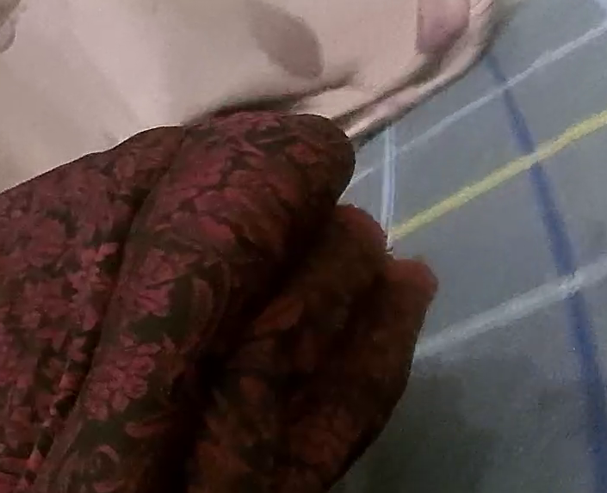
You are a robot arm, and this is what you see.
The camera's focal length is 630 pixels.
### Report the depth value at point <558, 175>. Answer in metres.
0.302 metres

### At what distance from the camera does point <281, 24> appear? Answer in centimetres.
52.7 centimetres

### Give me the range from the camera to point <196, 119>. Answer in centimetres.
53.0 centimetres

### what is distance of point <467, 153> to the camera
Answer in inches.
15.2 inches

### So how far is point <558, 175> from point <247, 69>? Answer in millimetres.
301 millimetres

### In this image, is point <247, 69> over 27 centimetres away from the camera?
yes

